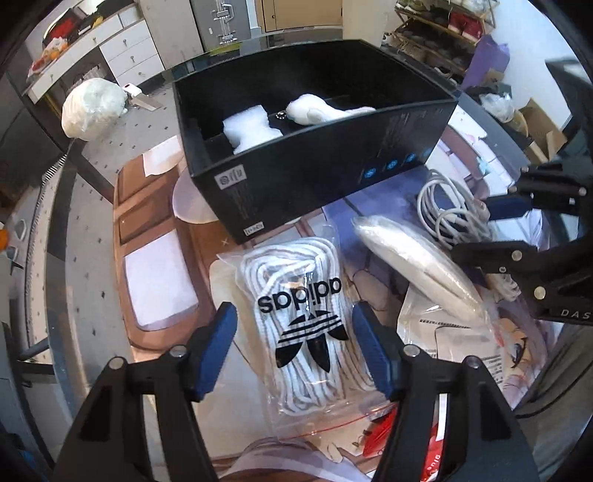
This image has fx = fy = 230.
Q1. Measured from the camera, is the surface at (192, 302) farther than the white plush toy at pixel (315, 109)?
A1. No.

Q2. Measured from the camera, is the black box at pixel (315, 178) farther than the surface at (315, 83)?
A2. No.

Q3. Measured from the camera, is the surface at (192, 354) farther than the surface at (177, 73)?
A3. No.

